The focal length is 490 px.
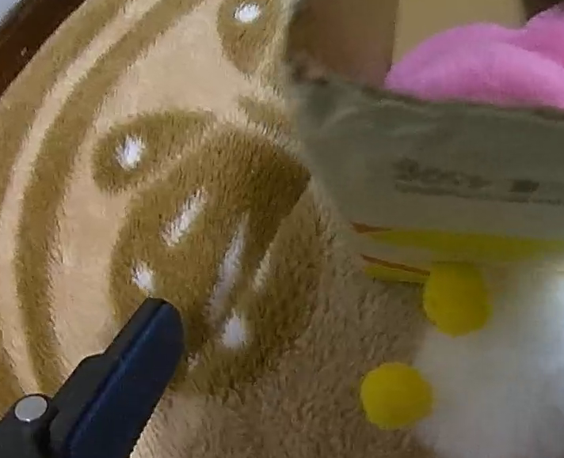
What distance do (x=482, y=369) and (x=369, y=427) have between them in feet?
0.163

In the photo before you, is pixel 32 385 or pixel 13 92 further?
pixel 13 92

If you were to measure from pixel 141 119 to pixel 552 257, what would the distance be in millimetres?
160

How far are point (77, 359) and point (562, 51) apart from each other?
0.609ft

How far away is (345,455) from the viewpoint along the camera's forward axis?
0.426 feet

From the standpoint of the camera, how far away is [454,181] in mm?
52

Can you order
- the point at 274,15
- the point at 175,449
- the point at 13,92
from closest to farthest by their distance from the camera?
1. the point at 175,449
2. the point at 274,15
3. the point at 13,92

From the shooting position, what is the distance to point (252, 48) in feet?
0.620

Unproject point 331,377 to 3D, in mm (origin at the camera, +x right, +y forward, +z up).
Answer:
(13, 138, -44)

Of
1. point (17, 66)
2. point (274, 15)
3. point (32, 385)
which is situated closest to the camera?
point (32, 385)

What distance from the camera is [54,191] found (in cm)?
18.9

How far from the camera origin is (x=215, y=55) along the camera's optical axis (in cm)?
19.2

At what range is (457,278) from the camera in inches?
3.82

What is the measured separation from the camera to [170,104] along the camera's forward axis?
0.618 feet

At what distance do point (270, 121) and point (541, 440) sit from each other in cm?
13.6

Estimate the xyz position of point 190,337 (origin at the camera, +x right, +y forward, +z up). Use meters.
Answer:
(-0.031, 0.158, -0.036)

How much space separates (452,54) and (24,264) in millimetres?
176

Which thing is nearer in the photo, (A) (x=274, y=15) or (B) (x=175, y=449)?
(B) (x=175, y=449)

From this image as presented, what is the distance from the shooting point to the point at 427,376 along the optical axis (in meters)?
0.101

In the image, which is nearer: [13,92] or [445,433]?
[445,433]

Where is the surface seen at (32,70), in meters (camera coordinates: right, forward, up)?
(-0.135, 0.223, 0.075)

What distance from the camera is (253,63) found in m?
0.186

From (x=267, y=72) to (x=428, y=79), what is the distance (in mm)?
89
